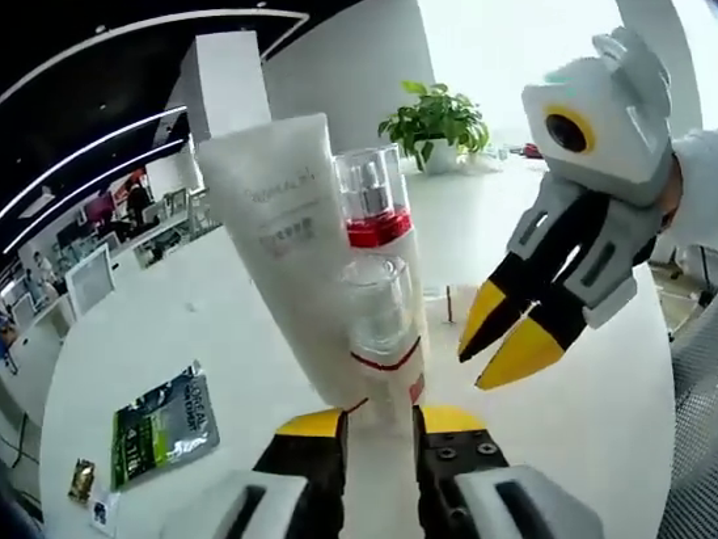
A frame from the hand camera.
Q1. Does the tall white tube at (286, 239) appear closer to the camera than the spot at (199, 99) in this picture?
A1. yes

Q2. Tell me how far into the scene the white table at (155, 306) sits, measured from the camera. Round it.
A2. approx. 45 cm

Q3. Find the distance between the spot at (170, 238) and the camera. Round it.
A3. approx. 239 cm

